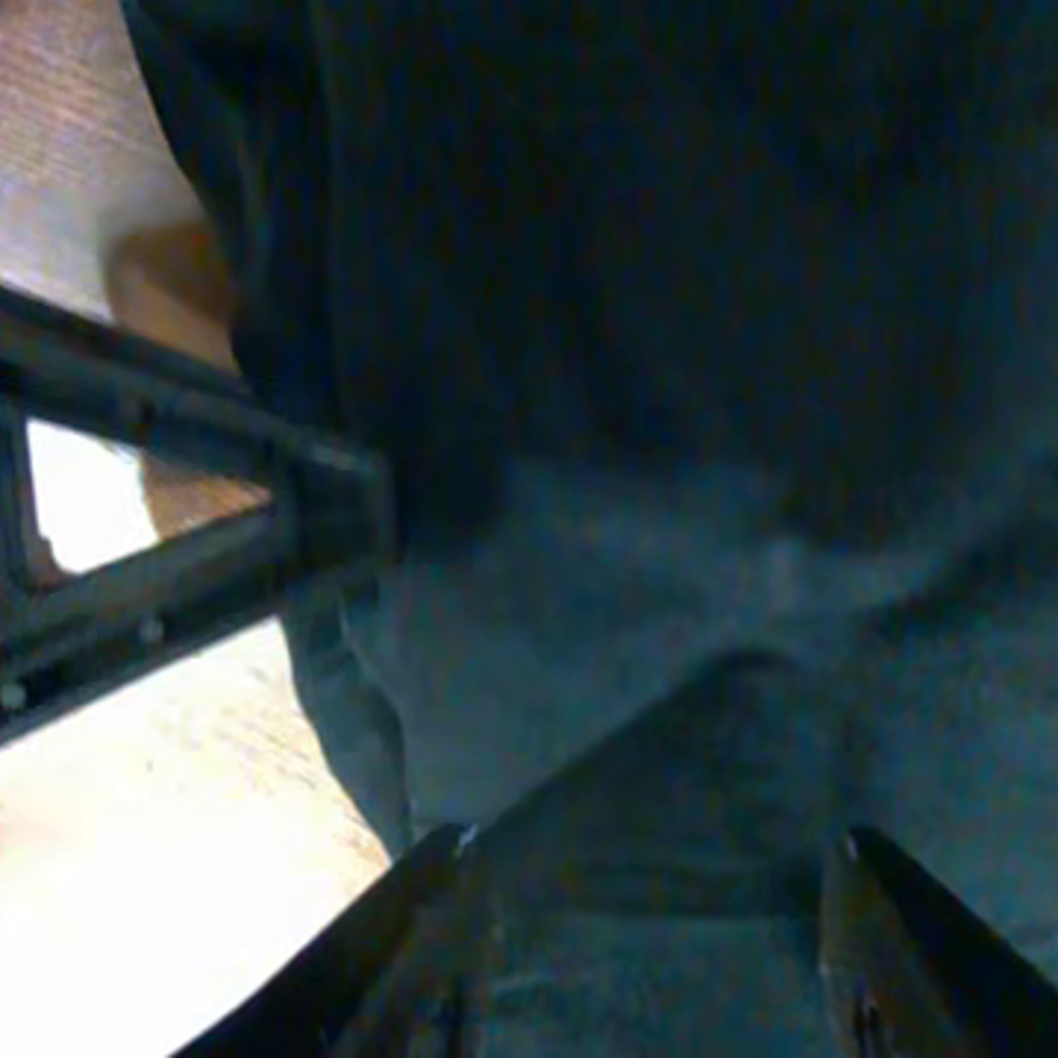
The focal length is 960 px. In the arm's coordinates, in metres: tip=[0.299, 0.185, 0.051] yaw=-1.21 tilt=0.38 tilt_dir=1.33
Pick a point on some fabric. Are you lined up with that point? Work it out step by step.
Fabric: pixel (900, 383)
Going straight down, the gripper lands at: (768, 681)
Offset right in the picture ≈ 0.017 m
Offset up in the picture ≈ 0.045 m
Picture right, in the arm's axes = (cos(yaw), sin(yaw)) = (cos(-1.21), sin(-1.21)) = (0.353, -0.936)
Picture up, in the arm's axes = (-sin(yaw), cos(yaw)) = (0.936, 0.353)
Move = offset right · picture right + offset up · picture up = 0.017 · (0.353, -0.936) + 0.045 · (0.936, 0.353) = (0.048, 0.000) m
New position = tip + move = (0.299, 0.185) + (0.048, 0.000) = (0.347, 0.185) m
Length of the move = √(0.048² + 0.000²) = 0.048 m
Lined up (within 0.02 m)? 0.048 ≥ 0.02, so no
